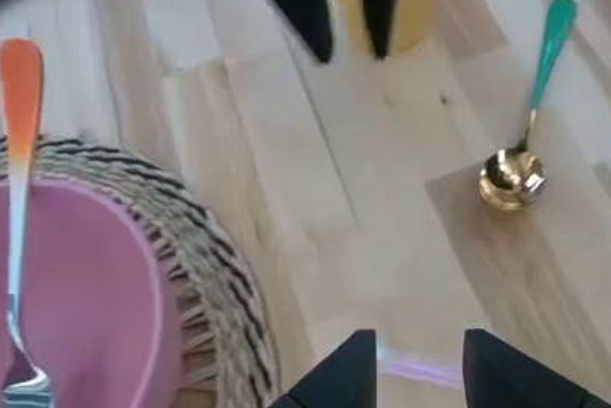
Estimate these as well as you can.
Sideways direction for the pink bowl located at column 100, row 314 to reach alignment with the gripper, in image terms: right.
The gripper backs away from the spoon located at column 510, row 182 by moving to the left.
the on-screen vertical direction for getting the pink bowl located at column 100, row 314 to the spoon located at column 510, row 182 is up
